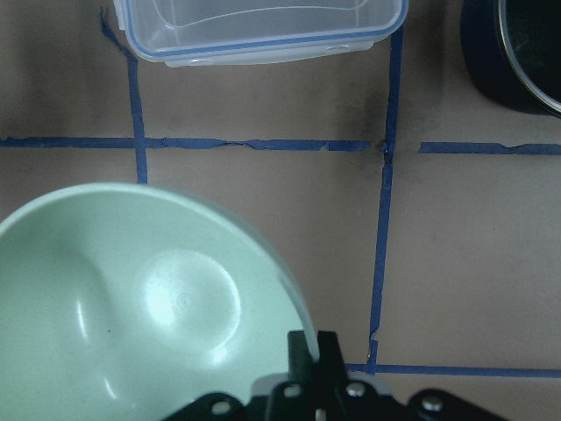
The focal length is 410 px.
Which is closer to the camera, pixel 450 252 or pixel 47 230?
pixel 47 230

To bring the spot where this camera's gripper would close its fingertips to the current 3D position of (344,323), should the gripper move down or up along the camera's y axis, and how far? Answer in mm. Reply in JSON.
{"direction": "down", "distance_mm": 62}

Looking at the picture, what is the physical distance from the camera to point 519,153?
376 mm

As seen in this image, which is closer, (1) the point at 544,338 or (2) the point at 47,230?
(2) the point at 47,230

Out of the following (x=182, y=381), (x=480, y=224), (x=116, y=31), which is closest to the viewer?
(x=182, y=381)

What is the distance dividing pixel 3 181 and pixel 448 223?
0.445 metres

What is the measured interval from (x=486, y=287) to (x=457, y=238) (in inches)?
2.48

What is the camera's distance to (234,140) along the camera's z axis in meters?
0.385

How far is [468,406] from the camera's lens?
4.09 inches

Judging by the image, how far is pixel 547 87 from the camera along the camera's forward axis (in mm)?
360

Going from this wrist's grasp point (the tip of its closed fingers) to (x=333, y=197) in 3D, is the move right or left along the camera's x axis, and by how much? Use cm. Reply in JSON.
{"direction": "right", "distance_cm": 3.6}

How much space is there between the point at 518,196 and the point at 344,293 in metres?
0.192

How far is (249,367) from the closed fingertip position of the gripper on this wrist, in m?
0.045

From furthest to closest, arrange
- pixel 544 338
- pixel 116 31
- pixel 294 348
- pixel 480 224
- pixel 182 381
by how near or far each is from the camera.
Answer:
pixel 544 338
pixel 480 224
pixel 116 31
pixel 182 381
pixel 294 348

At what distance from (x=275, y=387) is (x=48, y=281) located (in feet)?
0.391

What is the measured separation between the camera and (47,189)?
0.406 m

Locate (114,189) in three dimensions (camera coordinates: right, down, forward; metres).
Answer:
(-0.062, -0.006, 0.147)

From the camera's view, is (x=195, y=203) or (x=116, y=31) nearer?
(x=195, y=203)

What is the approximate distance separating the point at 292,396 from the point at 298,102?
303 millimetres

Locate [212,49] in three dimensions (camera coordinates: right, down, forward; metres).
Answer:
(-0.053, -0.115, 0.294)

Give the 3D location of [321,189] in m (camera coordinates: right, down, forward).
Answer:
(0.034, -0.018, 0.393)

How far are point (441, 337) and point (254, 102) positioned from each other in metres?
0.308

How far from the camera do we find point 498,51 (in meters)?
0.282

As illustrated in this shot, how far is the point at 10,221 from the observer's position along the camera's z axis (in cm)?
14.0

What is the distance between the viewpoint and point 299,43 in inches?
11.44

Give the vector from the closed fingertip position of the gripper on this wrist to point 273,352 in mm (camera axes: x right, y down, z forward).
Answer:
(-17, 4, 21)

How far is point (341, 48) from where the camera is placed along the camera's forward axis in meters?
0.299
